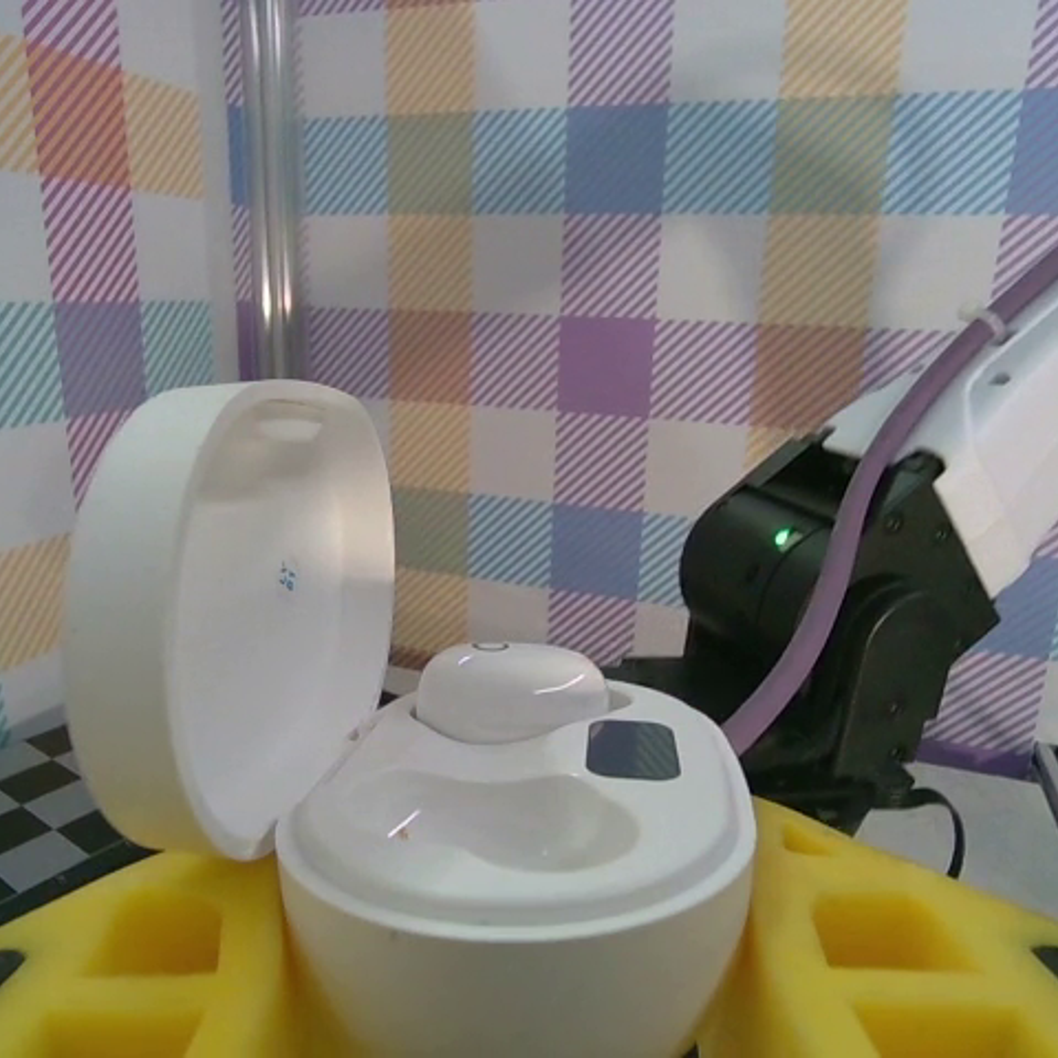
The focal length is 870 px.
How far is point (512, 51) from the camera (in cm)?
75.1
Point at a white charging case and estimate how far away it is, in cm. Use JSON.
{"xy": [532, 893], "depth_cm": 5.6}
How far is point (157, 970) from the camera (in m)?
0.069
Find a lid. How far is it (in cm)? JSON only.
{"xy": [228, 622], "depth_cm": 7.6}
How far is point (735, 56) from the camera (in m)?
0.693
